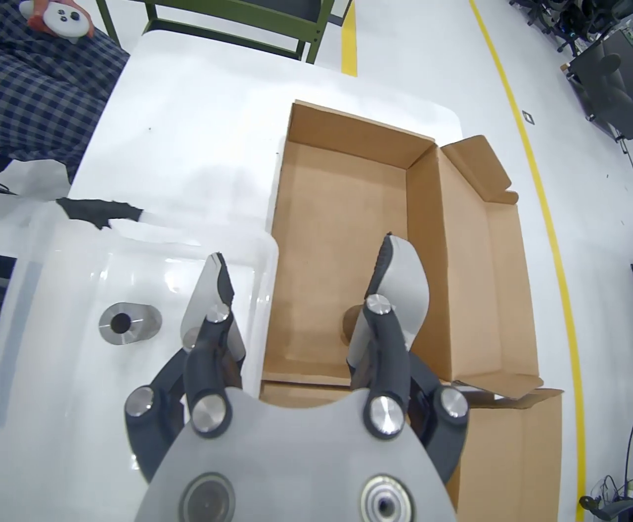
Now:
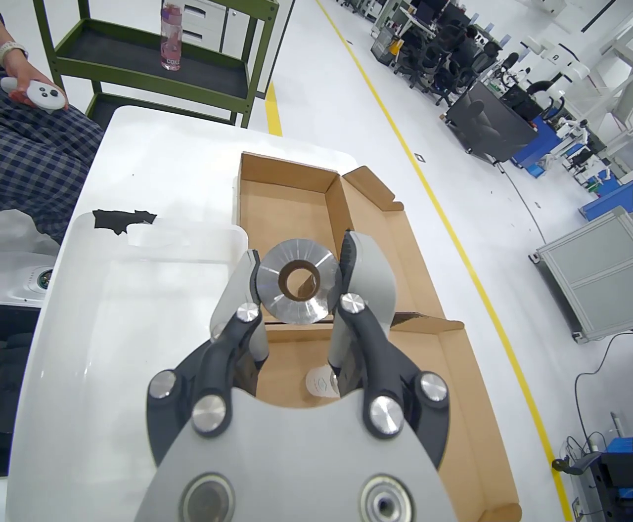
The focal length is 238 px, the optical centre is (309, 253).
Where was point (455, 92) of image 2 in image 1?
[584, 38]
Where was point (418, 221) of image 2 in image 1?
hidden
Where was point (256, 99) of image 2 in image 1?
[329, 24]
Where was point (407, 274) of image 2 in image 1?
[500, 301]
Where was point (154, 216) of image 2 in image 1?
[140, 211]
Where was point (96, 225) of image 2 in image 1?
[70, 216]
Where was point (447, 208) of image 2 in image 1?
[548, 189]
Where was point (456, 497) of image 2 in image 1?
out of view
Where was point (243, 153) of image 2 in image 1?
[295, 103]
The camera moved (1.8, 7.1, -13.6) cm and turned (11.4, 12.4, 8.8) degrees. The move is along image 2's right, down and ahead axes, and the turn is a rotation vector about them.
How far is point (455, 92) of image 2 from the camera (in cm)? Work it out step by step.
In image 1: (584, 38)
Lens distortion: too large to triangulate
Depth ≈ 382.4 cm
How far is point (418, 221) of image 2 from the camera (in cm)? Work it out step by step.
In image 1: hidden, so can't triangulate
Depth ≈ 178.9 cm
